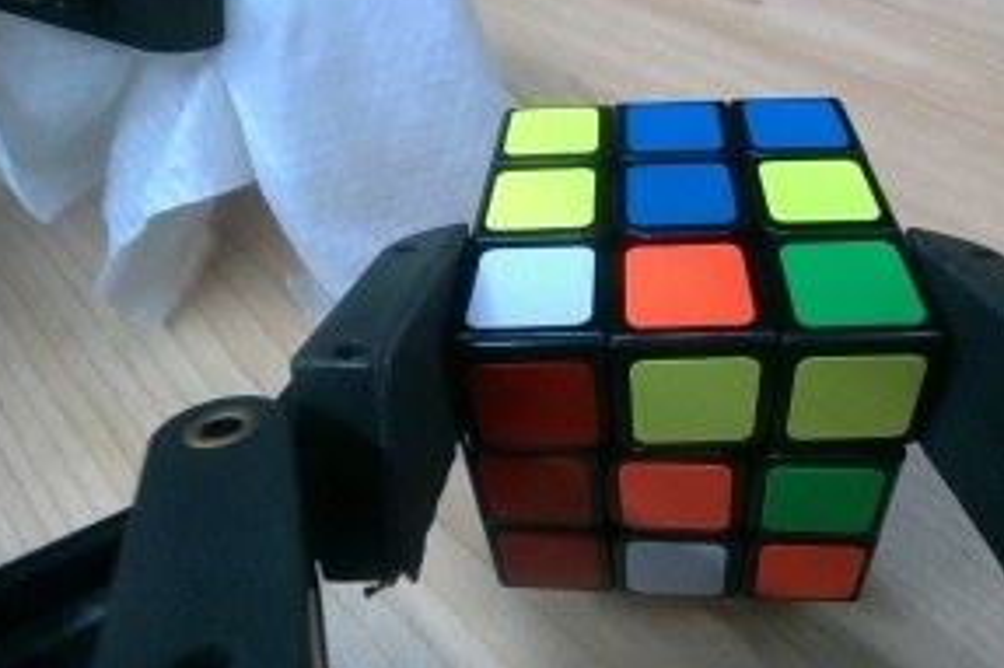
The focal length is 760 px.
The real-world width of the multicoloured puzzle cube is close to 1.9 in.
From the multicoloured puzzle cube at (x=697, y=340) to the tissue at (x=337, y=106) it is 4.0 in.
